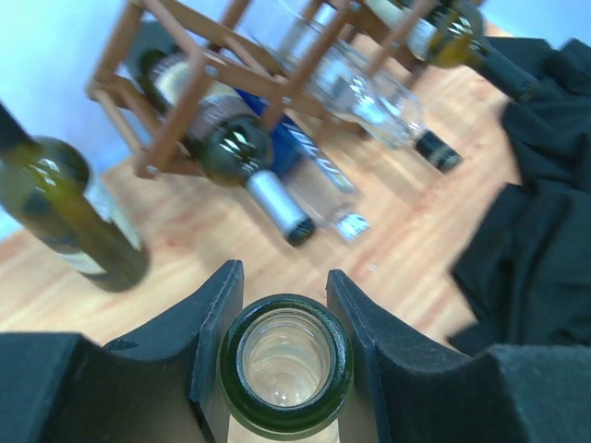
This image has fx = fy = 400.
How far off is point (286,45) from whoever took this picture?
A) 17.6 inches B) 38.0 inches

A)

Say the depth of point (243,413).
A) 3.5 inches B) 5.2 inches

A)

What is the depth value of point (462,264)?
A) 9.9 inches B) 63.3 inches C) 18.4 inches D) 34.2 inches

C)

Tell me the distance from the viewpoint to point (78,160).
A) 12.7 inches B) 7.9 inches

A)

